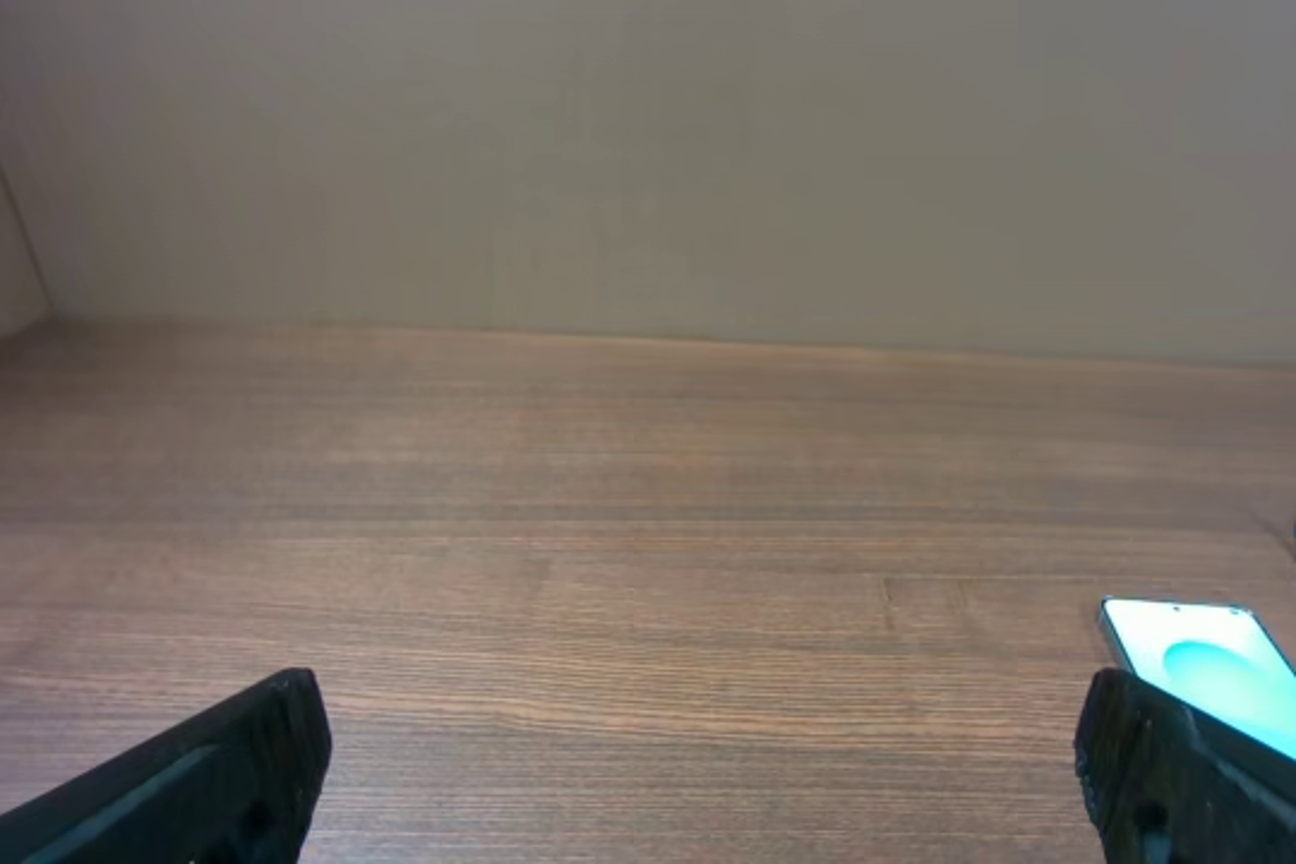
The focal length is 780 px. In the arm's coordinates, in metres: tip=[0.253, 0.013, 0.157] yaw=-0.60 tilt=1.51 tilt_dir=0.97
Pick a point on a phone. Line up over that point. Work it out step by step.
Phone: at (1198, 649)
Spot straight below the gripper: below the image
Offset right in the image: about 0.220 m
Offset up in the image: about 0.182 m
Image right, in the arm's axes = (cos(yaw), sin(yaw)) = (cos(-0.60), sin(-0.60)) = (0.825, -0.565)
Image up, in the arm's axes = (-sin(yaw), cos(yaw)) = (0.565, 0.825)
Move = offset right * image right + offset up * image up = 0.220 * (0.825, -0.565) + 0.182 * (0.565, 0.825) = (0.284, 0.026) m
Goal = tip + move = (0.253, 0.013) + (0.284, 0.026) = (0.537, 0.039) m
Length of the move = sqrt(0.284^2 + 0.026^2) = 0.285 m
Already lined up (within 0.02 m)? 0.285 >= 0.02, so no
